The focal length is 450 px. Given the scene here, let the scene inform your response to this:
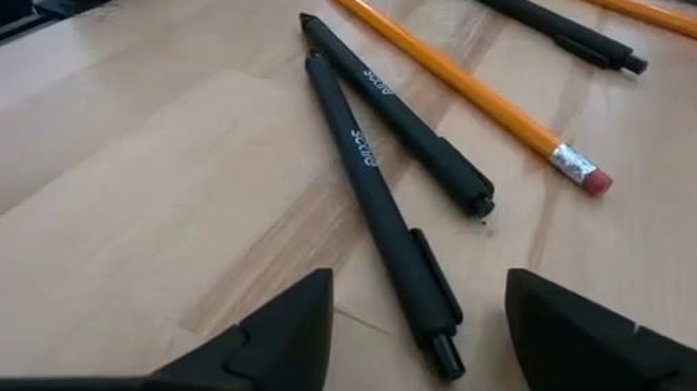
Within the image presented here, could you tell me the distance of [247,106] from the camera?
16.9 centimetres

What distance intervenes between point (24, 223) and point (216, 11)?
14.2cm

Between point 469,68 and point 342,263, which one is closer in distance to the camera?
point 342,263

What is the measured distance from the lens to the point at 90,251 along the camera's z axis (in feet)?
0.397

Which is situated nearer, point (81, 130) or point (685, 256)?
point (685, 256)

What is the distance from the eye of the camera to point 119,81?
180 mm

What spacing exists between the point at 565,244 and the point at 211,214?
0.102 m

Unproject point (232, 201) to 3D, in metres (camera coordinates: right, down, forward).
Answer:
(-0.034, 0.002, 0.134)

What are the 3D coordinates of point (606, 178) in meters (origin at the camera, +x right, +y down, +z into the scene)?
(0.081, -0.005, 0.135)

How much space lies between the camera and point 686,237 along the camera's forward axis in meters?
0.126

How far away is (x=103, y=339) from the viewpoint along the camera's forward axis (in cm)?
10.3

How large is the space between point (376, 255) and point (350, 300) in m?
0.016

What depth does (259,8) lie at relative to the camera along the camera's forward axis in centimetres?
22.9

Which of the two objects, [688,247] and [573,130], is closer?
[688,247]

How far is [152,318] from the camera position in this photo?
4.22 inches

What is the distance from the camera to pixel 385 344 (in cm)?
10.2

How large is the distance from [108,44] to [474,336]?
19.3 cm

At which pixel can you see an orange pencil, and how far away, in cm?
[470, 86], 17.3 cm
